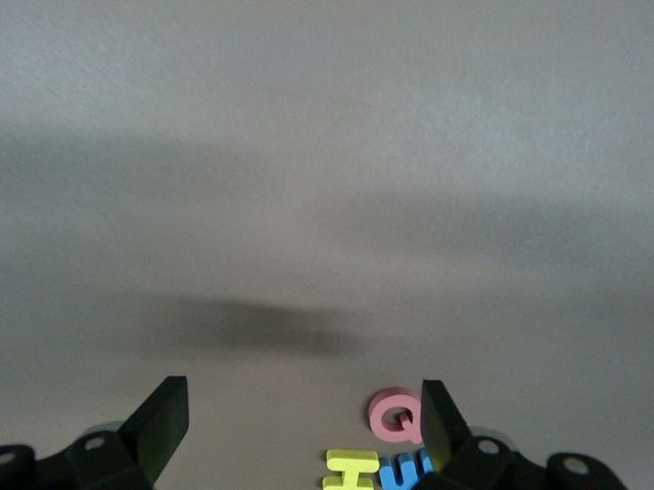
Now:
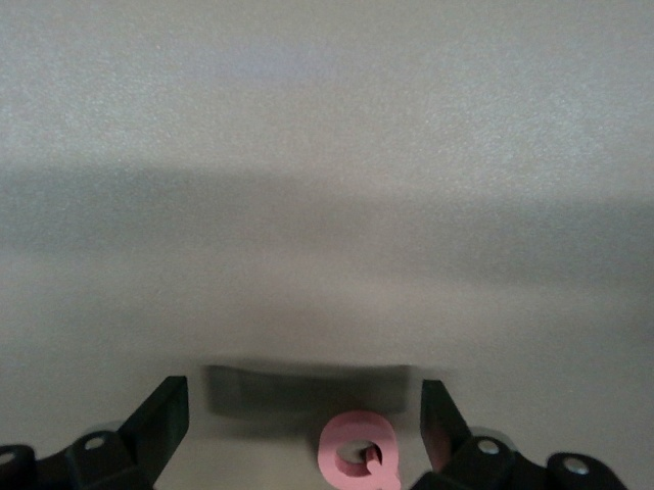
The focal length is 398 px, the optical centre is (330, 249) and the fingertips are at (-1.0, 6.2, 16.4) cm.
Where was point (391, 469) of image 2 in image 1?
[418, 426]
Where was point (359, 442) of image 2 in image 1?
[396, 409]
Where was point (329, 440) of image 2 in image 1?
[378, 407]
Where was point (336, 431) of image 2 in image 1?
[382, 402]
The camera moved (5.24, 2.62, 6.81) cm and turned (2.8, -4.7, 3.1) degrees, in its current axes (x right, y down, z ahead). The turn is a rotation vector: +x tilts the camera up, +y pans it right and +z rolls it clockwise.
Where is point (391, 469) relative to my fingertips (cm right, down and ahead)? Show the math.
Match in image 1: (418, 426)
Lens distortion: small
With the camera's turn undone = (418, 426) rotated by (-2.8, 4.7, -3.1) degrees = (466, 448)
Shift in x = 466 - 391 = 75 px
Pixels from centre = 466 - 330 = 136 px
Depth = (focal length * move right - pixels from centre * move ahead) / shift = (398 * 5.24 - 136 * 6.81) / 75 = (2085.52 - 926.16) / 75 = 1159.36 / 75 = 15.5 cm
Right of the camera = (x - centre x) * depth / focal length = (391 - 330) * 15.5 / 398 = 2.4 cm
Down from the camera = (y - centre y) * depth / focal length = (469 - 249) * 15.5 / 398 = 8.6 cm
Offset = (right, down, depth) - fingertips = (2.4, 8.6, 15.5) - (-1.0, 6.2, 16.4) = (3.4, 2.4, -0.9) cm
If I closed now, would that point be between the fingertips? no
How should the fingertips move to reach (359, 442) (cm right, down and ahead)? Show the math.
Match in image 1: (396, 409)
Lens distortion: small
With the camera's turn undone = (396, 409) rotated by (-2.8, 4.7, -3.1) degrees = (441, 430)
Shift in x = 441 - 359 = 82 px
Pixels from centre = 441 - 330 = 111 px
Depth = (focal length * move right - pixels from centre * move ahead) / shift = (398 * 5.24 - 111 * 6.81) / 82 = (2085.52 - 755.91) / 82 = 1329.61 / 82 = 16.2 cm
Right of the camera = (x - centre x) * depth / focal length = (359 - 330) * 16.2 / 398 = 1.2 cm
Down from the camera = (y - centre y) * depth / focal length = (442 - 249) * 16.2 / 398 = 7.9 cm
Offset = (right, down, depth) - fingertips = (1.2, 7.9, 16.2) - (-1.0, 6.2, 16.4) = (2.2, 1.7, -0.2) cm
If I closed now, would that point be between the fingertips? maybe
